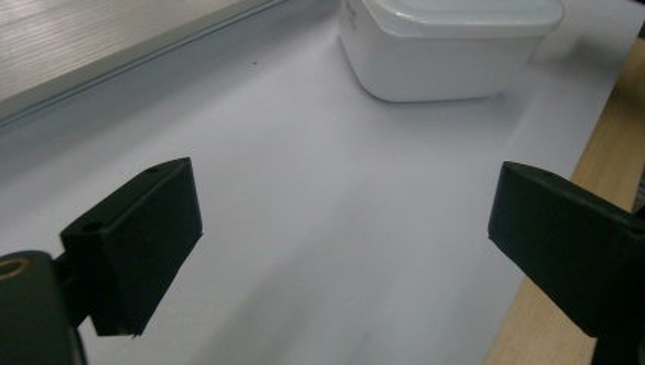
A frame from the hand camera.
Query: Ranking the spot at pixel (311, 303) and the container at (448, 46) by distance from the camera, which comes out farther?
Result: container at (448, 46)
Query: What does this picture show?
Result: A white container with a lid sits on a pale surface, with two dark gripper fingers reaching in from the left and right and a wood-toned strip along the right side.
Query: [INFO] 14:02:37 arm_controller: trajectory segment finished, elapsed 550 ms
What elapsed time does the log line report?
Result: 550 ms
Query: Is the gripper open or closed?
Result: It is open.
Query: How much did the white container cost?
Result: I can't tell its price from the photo.
Query: Where along the depth axis is the spot at pixel (533, 72), counting from the camera, in cm? Number only.
Result: 26.9
